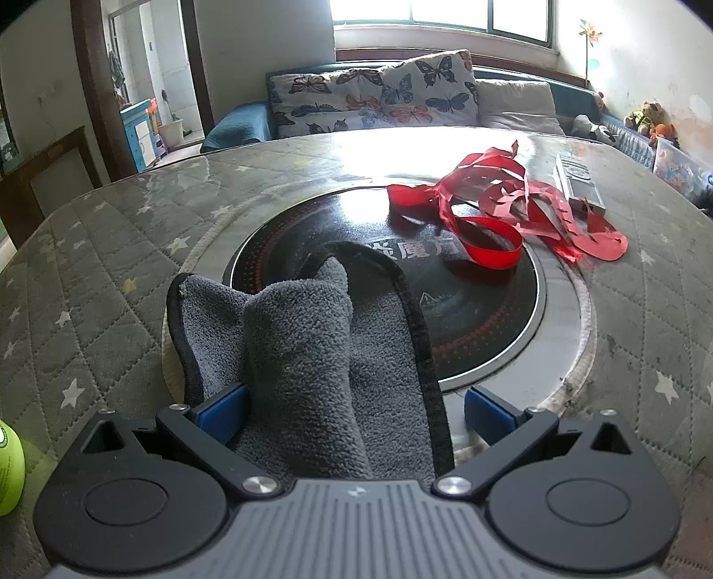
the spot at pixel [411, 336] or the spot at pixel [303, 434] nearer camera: the spot at pixel [303, 434]
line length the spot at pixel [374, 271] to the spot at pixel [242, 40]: 1891 millimetres
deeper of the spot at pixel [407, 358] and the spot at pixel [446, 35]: the spot at pixel [446, 35]
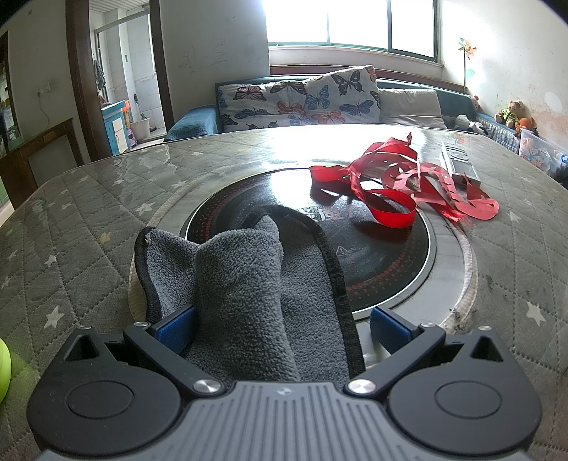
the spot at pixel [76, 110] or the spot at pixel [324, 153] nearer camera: the spot at pixel [324, 153]
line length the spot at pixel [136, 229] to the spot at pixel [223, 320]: 166 millimetres
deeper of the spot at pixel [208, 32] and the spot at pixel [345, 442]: the spot at pixel [208, 32]
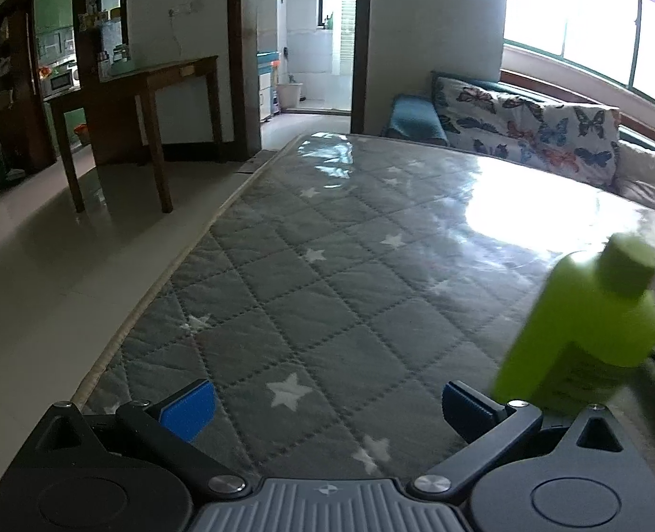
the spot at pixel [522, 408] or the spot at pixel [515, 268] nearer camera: the spot at pixel [522, 408]
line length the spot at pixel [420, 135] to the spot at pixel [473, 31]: 1007 millimetres
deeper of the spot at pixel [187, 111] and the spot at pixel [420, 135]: the spot at pixel [187, 111]
